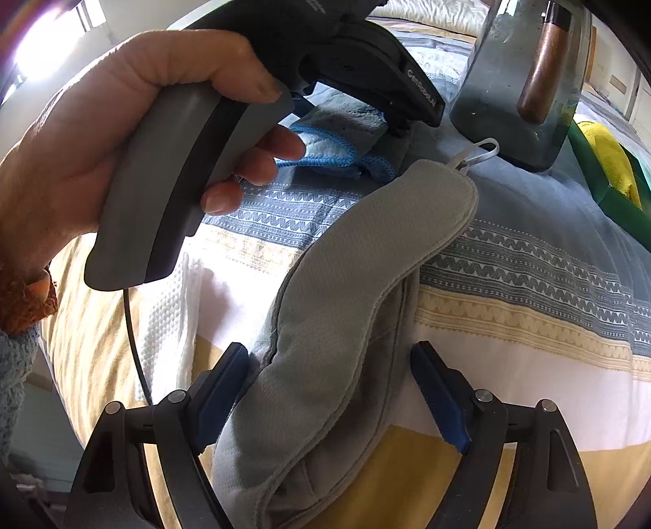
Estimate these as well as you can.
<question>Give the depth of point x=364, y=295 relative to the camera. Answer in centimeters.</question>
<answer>The z-distance from the camera to point x=364, y=295 is 10.2cm.</answer>
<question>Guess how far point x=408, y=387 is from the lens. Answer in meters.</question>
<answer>The camera is separated from point x=408, y=387 by 0.104m.</answer>
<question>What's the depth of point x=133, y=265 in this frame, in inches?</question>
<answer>The depth of point x=133, y=265 is 2.7in.</answer>
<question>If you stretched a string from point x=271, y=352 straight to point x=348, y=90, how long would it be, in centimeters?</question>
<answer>Taking depth into account, point x=271, y=352 and point x=348, y=90 are 13.1cm apart.</answer>
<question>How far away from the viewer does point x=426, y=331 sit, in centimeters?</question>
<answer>Point x=426, y=331 is at a depth of 10.9cm.</answer>
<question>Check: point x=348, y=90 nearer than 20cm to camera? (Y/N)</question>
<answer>Y</answer>
